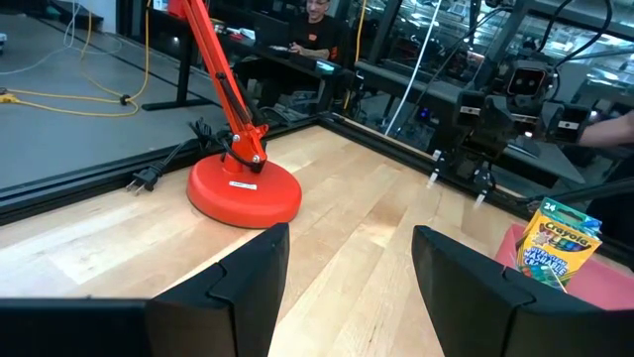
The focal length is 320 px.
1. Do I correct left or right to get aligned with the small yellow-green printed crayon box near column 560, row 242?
right
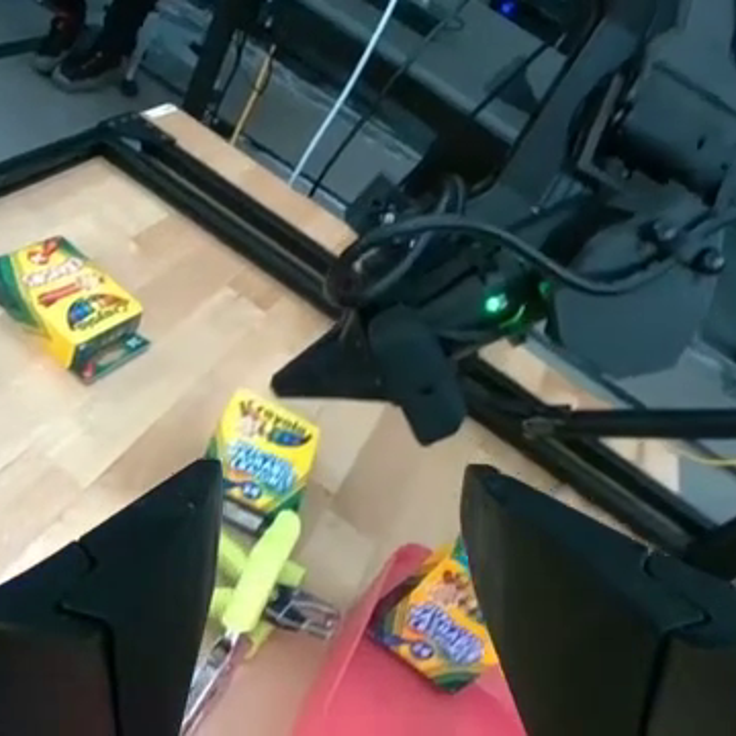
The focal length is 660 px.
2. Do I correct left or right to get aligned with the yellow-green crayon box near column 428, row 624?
right
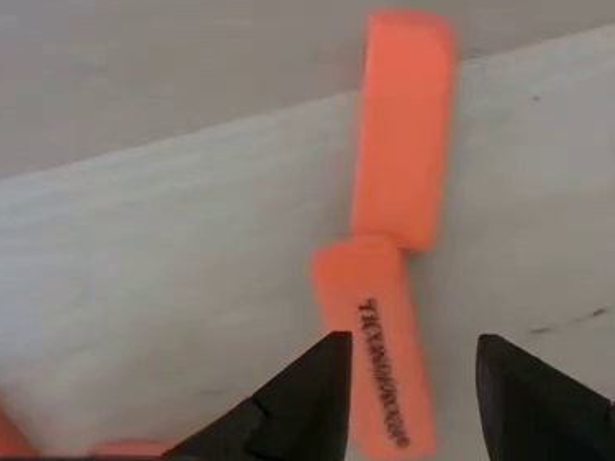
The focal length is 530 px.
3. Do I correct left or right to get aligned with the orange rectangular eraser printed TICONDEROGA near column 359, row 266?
left
